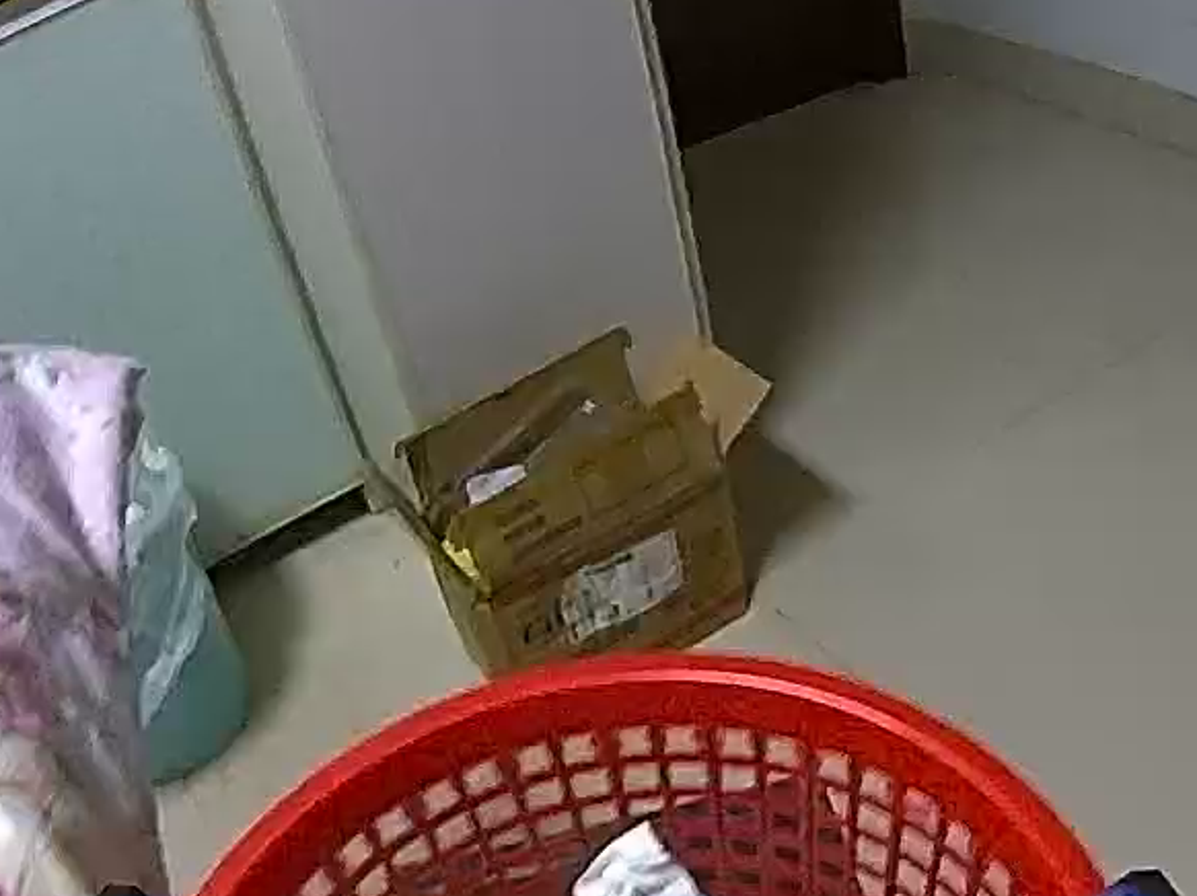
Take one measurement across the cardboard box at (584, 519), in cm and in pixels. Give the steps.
Actual size ≈ 28.4 cm
Endpoints: (441, 591), (725, 450)
Size in pixels = sqrt((725 - 441)^2 + (591 - 450)^2) = 317 px
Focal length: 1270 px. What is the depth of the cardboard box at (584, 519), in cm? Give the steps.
Depth = focal length * actual size / size in pixels = 1270 * 28.4 / 317 = 113.8 cm
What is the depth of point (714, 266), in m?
1.818
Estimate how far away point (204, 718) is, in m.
1.209
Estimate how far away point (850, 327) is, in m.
1.634
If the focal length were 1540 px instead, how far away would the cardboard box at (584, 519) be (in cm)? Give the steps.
Depth = focal length * actual size / size in pixels = 1540 * 28.4 / 317 = 138.0 cm
